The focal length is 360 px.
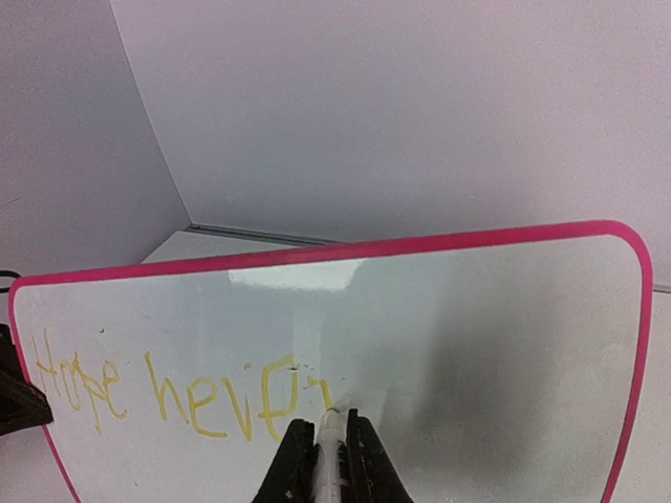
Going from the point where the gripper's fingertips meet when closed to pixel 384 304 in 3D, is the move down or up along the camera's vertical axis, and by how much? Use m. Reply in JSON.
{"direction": "up", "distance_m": 0.033}

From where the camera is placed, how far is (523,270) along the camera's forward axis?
11.3cm

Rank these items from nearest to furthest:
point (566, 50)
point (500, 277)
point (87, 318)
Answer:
point (500, 277), point (87, 318), point (566, 50)

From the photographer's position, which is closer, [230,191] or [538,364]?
[538,364]

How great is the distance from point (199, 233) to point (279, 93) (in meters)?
0.386

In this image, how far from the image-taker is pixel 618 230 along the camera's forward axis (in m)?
0.107

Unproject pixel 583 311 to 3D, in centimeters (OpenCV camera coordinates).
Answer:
(9.6, 2.2, 11.0)

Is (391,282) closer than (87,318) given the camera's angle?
Yes

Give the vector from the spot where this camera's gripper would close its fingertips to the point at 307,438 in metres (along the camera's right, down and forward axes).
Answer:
(-0.007, -0.005, -0.012)

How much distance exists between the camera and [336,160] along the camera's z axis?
1.768 ft

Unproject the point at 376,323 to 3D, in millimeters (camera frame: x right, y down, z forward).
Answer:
(17, 25, 123)

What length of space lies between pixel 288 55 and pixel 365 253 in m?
0.446

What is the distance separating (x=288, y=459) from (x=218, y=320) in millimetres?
72

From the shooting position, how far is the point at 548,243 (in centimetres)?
11.2

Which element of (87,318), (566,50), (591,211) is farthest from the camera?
(591,211)

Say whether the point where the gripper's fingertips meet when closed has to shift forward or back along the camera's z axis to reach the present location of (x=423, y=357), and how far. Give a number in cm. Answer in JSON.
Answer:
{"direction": "forward", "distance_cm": 2.8}

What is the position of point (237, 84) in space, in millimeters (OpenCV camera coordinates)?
(-145, -271, 531)

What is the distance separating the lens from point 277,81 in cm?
49.8

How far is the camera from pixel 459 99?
396 millimetres

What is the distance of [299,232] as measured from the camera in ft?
2.216

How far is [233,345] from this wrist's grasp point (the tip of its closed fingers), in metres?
0.056

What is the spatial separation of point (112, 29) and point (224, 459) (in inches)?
31.10

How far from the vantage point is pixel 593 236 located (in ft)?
0.354

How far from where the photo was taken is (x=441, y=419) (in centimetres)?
12.4

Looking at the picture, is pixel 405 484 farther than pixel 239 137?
No

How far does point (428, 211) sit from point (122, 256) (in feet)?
1.991

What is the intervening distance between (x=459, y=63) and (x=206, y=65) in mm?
409
